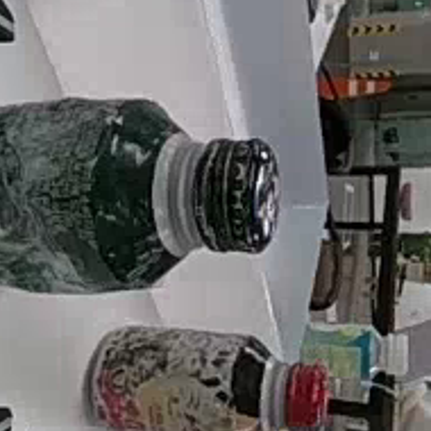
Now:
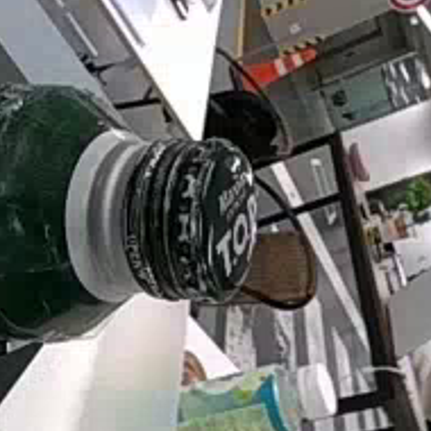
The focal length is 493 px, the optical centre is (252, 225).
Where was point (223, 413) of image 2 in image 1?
[326, 346]
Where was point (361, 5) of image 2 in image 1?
out of view
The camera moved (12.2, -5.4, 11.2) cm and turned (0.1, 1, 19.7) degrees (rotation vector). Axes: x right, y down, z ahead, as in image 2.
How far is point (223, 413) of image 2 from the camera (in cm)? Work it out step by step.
Same point in image 1: (326, 346)
Lens distortion: small
With the camera's turn undone = (326, 346) rotated by (-0.1, -1, -19.7) degrees = (354, 316)
Shift in x = 354 - 223 = 131 px
Pixels from centre = 354 - 252 = 102 px
Depth = (focal length · move right - pixels from centre · move ahead) / shift = (493 · 12.2 - 102 · 11.2) / 131 = (6014.6 - 1142.4) / 131 = 4872.2 / 131 = 37.2 cm
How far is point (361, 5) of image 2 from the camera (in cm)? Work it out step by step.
Same point in image 1: out of view, so can't triangulate
Estimated depth ≈ 760.1 cm
